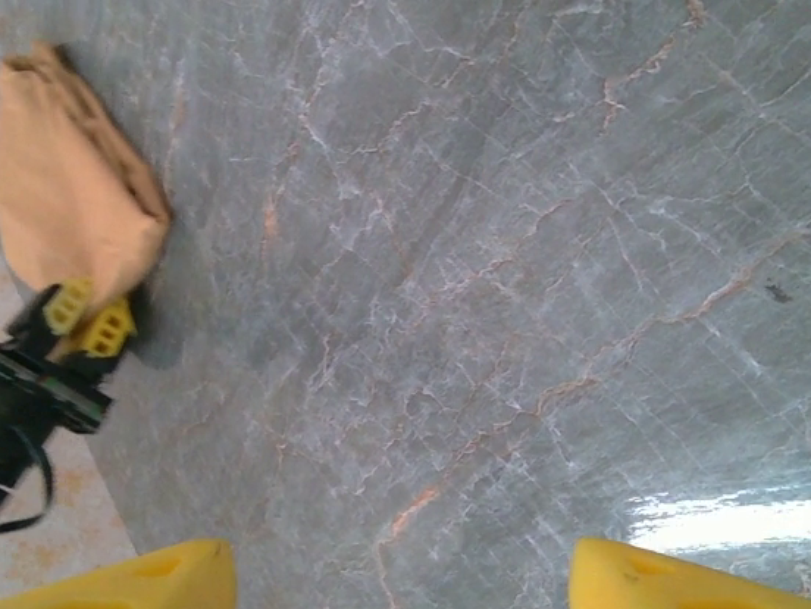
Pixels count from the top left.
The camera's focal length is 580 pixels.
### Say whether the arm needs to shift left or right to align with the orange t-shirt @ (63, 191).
left

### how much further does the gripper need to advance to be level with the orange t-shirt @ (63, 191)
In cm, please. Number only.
36.6

